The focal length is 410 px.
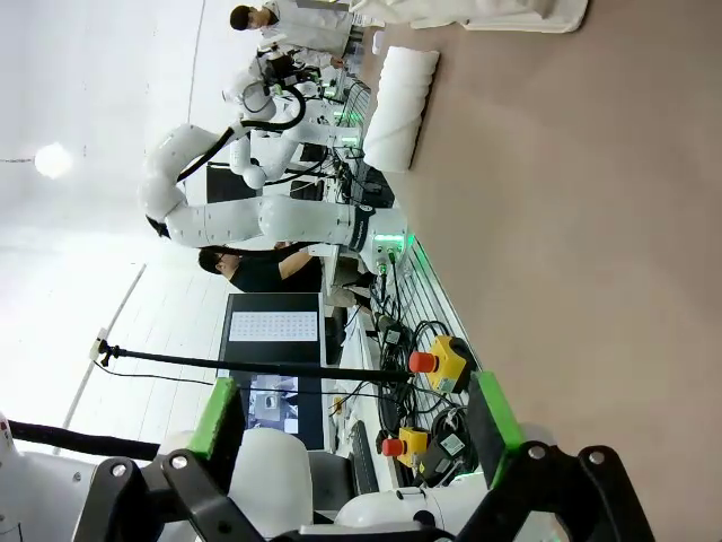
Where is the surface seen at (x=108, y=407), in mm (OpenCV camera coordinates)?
(-1975, 1003, 2652)

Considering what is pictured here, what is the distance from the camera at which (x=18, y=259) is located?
136.21 inches

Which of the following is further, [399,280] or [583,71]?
[399,280]

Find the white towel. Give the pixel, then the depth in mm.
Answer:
(403, 95), 598 mm

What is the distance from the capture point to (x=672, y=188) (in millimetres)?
187

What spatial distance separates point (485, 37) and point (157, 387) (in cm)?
331.4

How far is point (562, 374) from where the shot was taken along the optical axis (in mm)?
274

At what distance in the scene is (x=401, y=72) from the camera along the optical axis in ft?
1.904

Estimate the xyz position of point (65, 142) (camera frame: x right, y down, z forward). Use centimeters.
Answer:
(-366.1, -167.7, 391.3)

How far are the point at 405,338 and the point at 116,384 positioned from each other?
286.3 cm

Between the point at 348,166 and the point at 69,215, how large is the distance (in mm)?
4234

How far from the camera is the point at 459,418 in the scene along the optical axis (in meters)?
0.671

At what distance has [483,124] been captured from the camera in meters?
0.433

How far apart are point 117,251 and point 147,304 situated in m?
1.020

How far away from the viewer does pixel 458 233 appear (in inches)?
18.82

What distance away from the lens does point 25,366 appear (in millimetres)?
2555

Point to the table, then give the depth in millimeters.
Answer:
(587, 260), 262 millimeters

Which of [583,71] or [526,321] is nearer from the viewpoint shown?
[583,71]

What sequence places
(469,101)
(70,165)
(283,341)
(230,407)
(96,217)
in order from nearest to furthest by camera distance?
(230,407)
(469,101)
(283,341)
(70,165)
(96,217)
